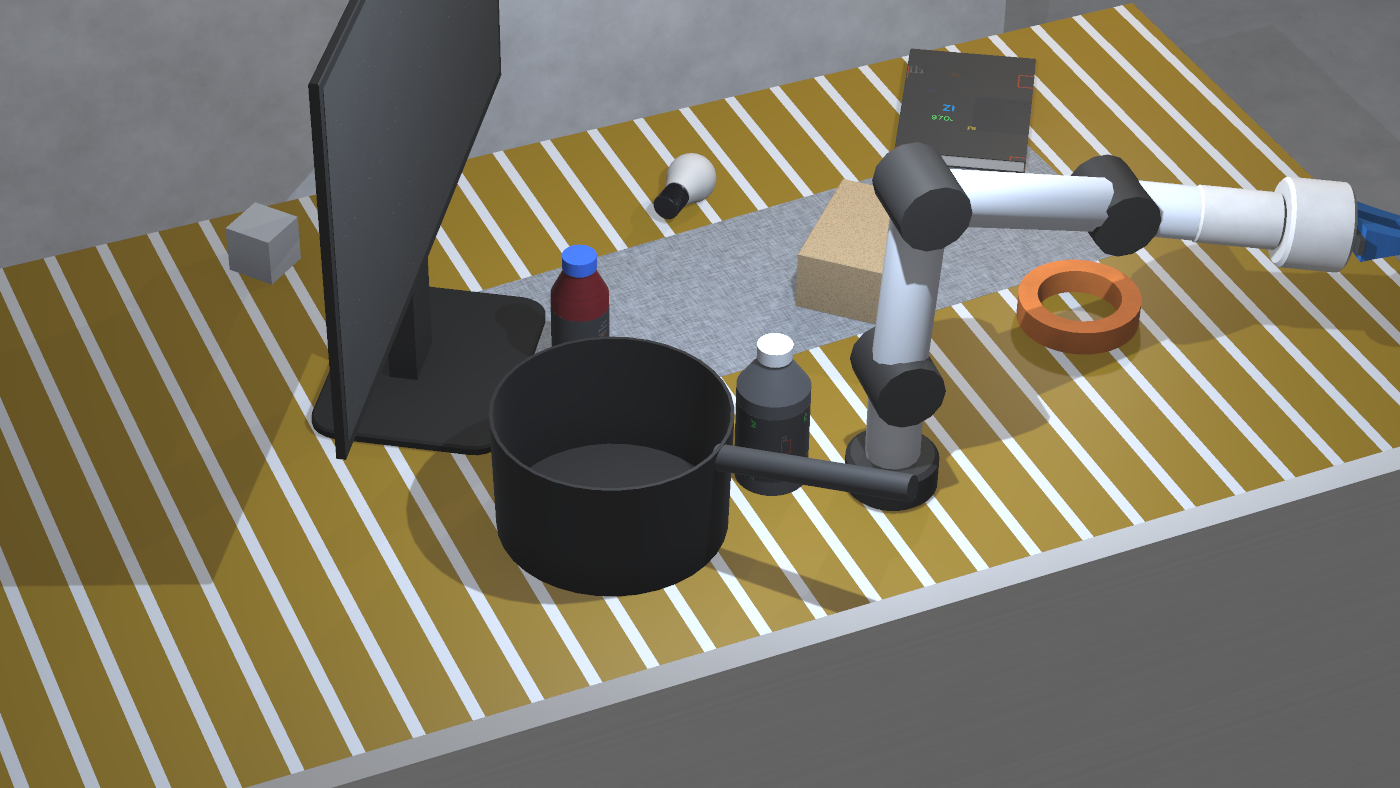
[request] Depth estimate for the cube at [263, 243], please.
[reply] It's 10 feet away.
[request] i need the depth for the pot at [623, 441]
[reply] Roughly 9 feet.
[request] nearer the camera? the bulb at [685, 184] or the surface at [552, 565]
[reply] The surface at [552, 565] is the nearer one.
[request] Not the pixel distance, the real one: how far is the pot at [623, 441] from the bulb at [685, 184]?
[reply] It's about 1 foot.
